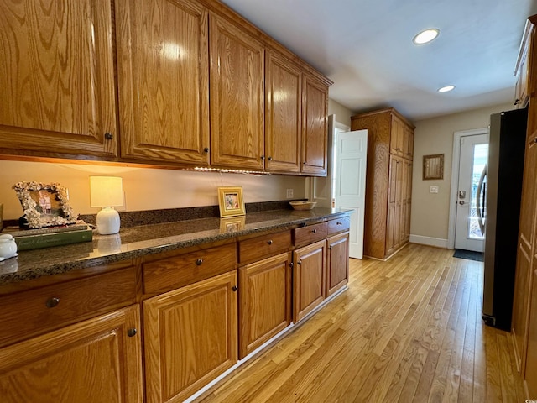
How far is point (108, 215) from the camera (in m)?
1.22
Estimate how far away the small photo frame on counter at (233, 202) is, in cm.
196.7
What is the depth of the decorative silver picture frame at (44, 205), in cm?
105.0
